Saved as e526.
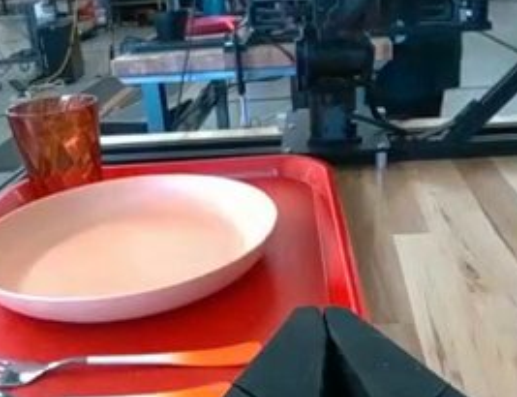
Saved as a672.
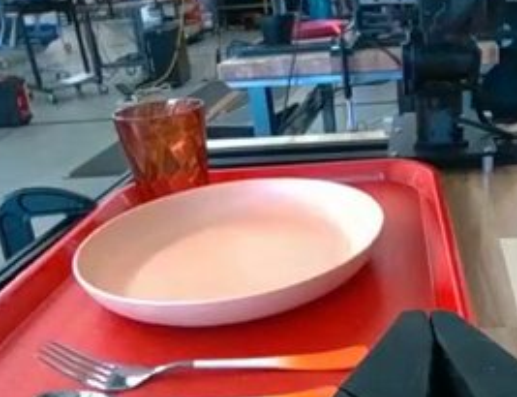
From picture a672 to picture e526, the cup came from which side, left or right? right
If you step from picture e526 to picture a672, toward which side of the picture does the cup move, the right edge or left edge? right edge
